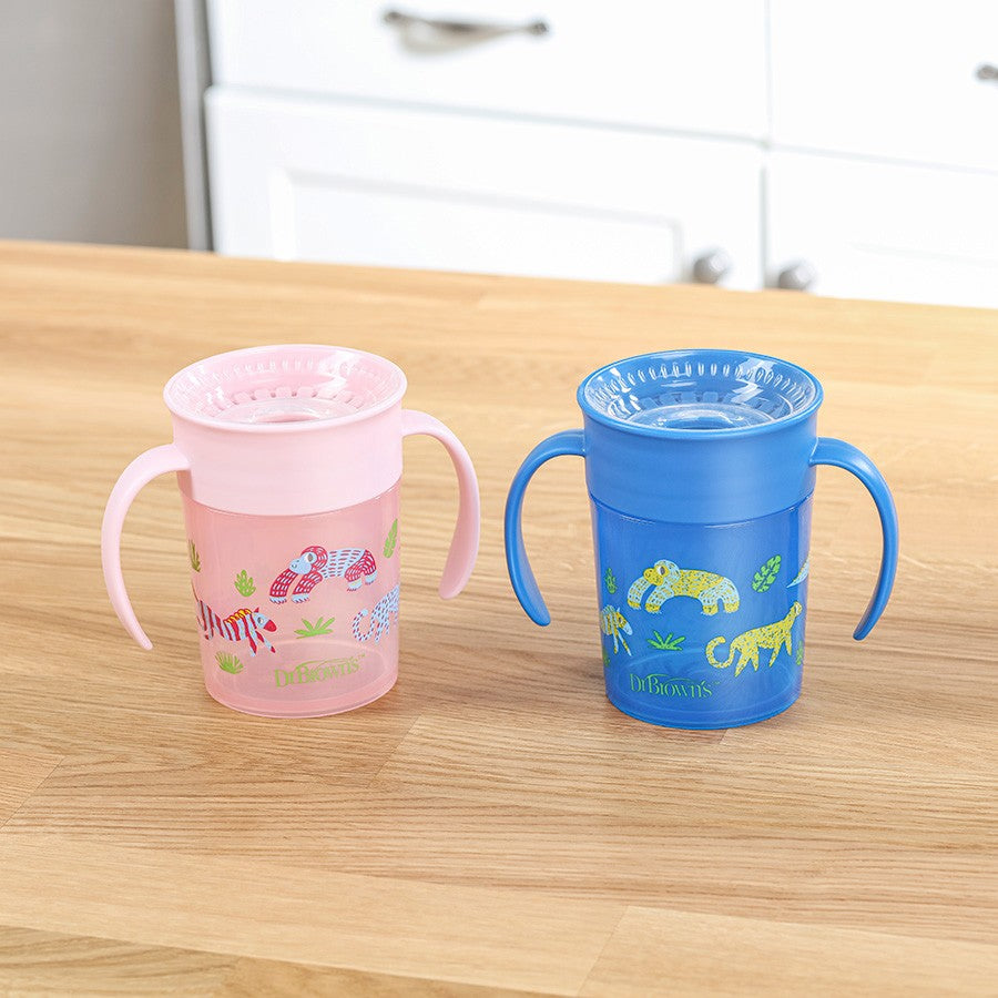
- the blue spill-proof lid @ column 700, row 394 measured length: 78 millimeters
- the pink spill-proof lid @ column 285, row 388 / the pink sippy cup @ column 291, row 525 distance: 60 millimeters
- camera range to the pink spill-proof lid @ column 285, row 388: 794 millimeters
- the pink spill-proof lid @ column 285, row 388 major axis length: 80 millimeters
